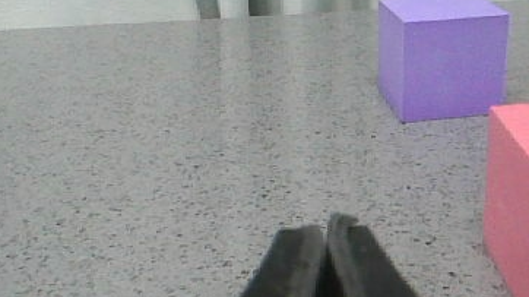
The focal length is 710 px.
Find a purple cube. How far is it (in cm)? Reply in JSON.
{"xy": [442, 41], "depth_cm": 39.6}
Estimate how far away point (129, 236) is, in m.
0.30
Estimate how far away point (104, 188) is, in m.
0.35
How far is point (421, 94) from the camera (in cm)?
40.5
